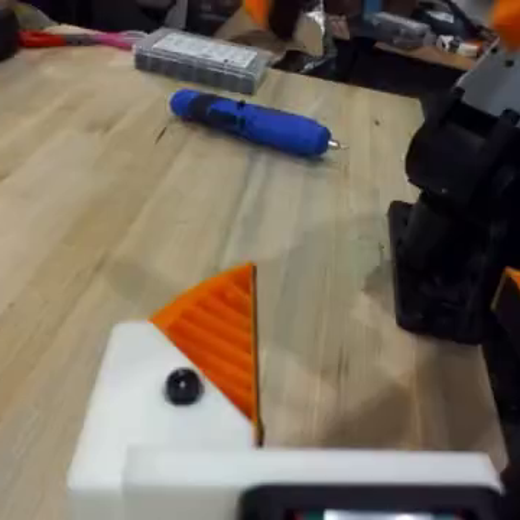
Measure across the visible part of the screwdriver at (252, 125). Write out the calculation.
Actual size ≈ 4.7 cm
Opposite edges: (248, 142), (259, 104)
Size in the image = √((259 - 248)² + (142 - 104)²) = 40 px
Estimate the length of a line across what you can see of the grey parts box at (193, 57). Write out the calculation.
Actual size ≈ 19.7 cm
Opposite edges: (136, 45), (264, 74)
Size in the image = √((264 - 136)² + (74 - 45)²) = 131 px
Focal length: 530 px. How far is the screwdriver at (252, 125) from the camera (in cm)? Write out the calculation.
Distance from the camera = focal length × actual size / size in the image = 530 × 4.7 / 40 = 62.3 cm
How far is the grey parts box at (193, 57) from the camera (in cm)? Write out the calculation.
Distance from the camera = focal length × actual size / size in the image = 530 × 19.7 / 131 = 79.7 cm
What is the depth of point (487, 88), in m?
0.393
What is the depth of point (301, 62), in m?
1.614
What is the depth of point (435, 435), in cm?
35.1
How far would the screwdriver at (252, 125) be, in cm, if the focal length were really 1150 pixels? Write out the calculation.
Distance from the camera = focal length × actual size / size in the image = 1150 × 4.7 / 40 = 135.1 cm
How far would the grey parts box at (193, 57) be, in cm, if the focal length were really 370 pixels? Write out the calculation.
Distance from the camera = focal length × actual size / size in the image = 370 × 19.7 / 131 = 55.6 cm
